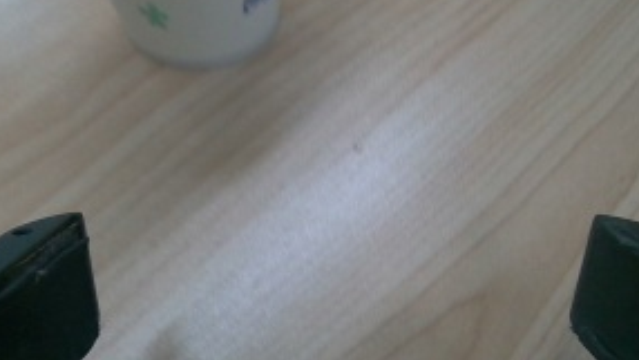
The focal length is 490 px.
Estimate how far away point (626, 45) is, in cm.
16.2
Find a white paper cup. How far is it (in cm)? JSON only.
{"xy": [197, 12], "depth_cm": 13.6}
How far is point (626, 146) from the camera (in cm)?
14.4
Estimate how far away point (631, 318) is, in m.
0.079
